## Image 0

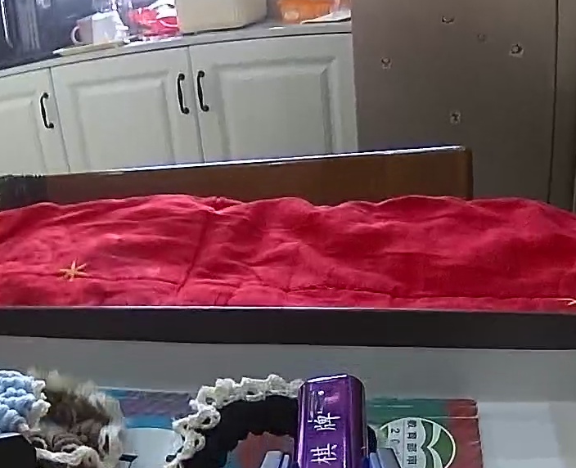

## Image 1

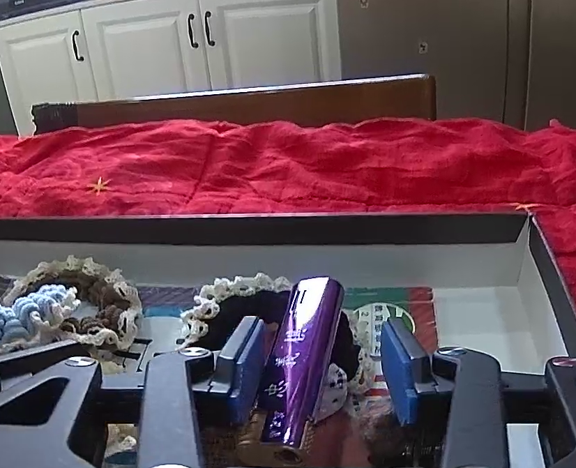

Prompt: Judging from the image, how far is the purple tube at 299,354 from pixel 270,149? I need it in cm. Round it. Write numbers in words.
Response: Twenty-seven centimetres.

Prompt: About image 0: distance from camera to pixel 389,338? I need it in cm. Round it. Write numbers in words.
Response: Twenty-two centimetres.

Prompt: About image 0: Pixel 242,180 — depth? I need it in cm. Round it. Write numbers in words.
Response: Fifty-five centimetres.

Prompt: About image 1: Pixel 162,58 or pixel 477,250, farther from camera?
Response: Pixel 162,58.

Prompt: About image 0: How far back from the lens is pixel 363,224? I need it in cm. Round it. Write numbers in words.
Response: Thirty-seven centimetres.

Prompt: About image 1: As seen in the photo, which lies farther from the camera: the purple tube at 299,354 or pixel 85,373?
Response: The purple tube at 299,354.

